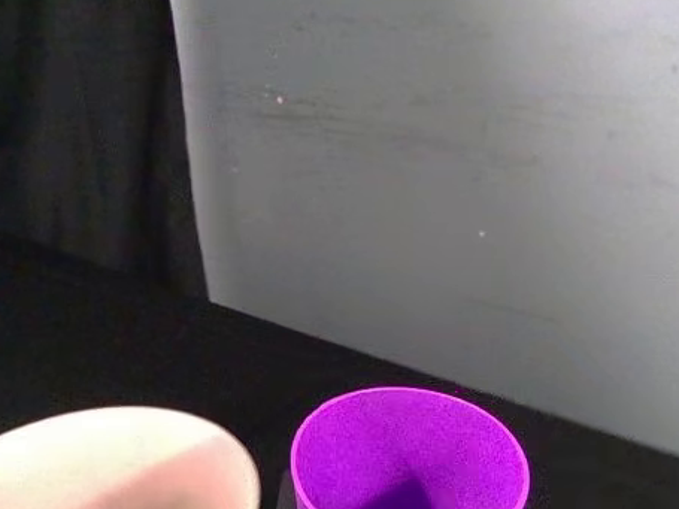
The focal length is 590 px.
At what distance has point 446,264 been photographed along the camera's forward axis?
0.770 m

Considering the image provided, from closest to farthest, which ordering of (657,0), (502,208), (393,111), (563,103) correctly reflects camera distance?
(657,0), (563,103), (502,208), (393,111)

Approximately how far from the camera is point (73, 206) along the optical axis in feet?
2.932

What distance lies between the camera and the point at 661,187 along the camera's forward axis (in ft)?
2.003

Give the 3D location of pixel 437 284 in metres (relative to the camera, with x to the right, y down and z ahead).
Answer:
(0.132, 0.040, 0.784)

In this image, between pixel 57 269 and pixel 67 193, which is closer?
pixel 57 269

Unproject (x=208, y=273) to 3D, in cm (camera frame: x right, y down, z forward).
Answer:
(-22.6, 3.4, 102.3)

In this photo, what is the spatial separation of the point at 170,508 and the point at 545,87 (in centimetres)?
57.2

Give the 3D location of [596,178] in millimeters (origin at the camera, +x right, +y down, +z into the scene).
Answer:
(285, -84, 644)

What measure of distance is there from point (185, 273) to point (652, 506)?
2.311 feet

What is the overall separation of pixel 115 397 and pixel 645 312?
55.6 cm

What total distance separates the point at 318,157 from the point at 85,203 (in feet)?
1.189

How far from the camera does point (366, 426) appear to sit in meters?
0.153

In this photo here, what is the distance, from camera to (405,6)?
717mm

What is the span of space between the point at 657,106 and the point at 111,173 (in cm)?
72.8

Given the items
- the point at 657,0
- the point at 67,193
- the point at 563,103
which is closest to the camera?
the point at 657,0

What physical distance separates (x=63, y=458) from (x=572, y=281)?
22.86 inches

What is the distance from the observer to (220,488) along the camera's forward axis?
0.269 metres

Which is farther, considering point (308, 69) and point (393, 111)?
point (308, 69)

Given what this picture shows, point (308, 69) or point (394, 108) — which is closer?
point (394, 108)

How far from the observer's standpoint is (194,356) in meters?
0.499

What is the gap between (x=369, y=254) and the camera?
32.71 inches

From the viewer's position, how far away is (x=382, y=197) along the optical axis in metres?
0.797
